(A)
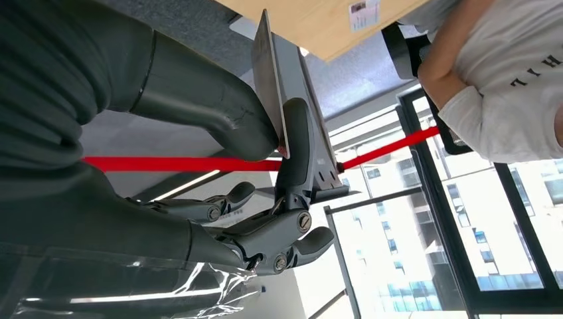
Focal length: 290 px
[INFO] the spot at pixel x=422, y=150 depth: 335 cm
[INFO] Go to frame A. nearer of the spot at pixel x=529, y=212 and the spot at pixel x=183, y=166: the spot at pixel x=183, y=166
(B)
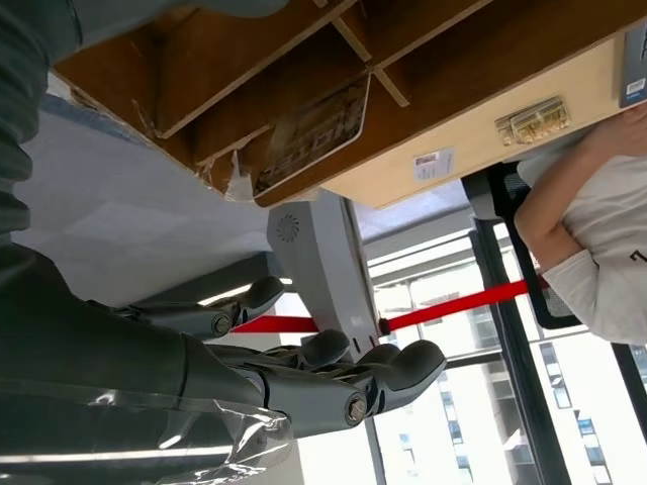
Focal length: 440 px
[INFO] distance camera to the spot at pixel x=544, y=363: 334 cm
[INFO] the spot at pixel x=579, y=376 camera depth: 320 cm
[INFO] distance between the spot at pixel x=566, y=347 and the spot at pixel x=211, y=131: 372 cm
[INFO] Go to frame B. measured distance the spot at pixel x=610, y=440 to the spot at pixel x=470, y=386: 102 cm
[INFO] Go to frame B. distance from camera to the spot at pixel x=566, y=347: 329 cm
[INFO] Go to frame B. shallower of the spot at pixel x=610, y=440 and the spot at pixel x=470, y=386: the spot at pixel x=610, y=440
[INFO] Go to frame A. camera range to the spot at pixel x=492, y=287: 296 cm
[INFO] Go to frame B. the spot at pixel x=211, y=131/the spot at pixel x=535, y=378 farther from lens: the spot at pixel x=535, y=378
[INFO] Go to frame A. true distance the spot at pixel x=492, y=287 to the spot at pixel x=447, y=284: 46 cm
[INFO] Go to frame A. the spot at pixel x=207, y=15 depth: 144 cm
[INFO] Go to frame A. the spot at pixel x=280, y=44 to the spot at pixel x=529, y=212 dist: 307 cm
